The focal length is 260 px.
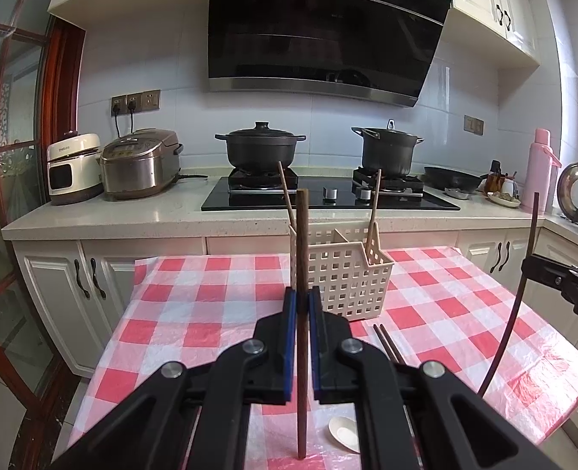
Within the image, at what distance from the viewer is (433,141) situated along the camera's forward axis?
1.190 meters

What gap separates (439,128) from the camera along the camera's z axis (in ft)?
3.819

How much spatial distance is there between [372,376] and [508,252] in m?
1.134

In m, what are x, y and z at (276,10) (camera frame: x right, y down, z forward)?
(-0.056, -0.778, 0.669)

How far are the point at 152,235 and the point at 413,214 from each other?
672 millimetres

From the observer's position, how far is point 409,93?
966 millimetres

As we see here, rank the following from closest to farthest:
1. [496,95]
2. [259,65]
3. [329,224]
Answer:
[329,224]
[259,65]
[496,95]

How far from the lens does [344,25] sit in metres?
0.725

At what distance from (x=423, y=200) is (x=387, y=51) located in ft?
2.020

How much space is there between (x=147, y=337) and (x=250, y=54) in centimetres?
94.6

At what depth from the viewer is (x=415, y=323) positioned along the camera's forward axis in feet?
1.302

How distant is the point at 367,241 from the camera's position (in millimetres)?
432

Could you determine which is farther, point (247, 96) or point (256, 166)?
point (247, 96)

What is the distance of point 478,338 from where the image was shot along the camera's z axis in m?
0.340

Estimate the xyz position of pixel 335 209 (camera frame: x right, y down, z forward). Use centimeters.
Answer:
(12.3, -6.8, 68.8)

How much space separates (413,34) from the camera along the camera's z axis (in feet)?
2.403

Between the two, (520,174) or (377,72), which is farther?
(520,174)

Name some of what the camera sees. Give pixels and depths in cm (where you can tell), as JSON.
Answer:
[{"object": "brown chopstick", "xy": [303, 240]}, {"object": "white slotted basket", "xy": [347, 279], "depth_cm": 36.9}, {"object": "white spoon", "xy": [344, 439], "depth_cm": 21.7}]
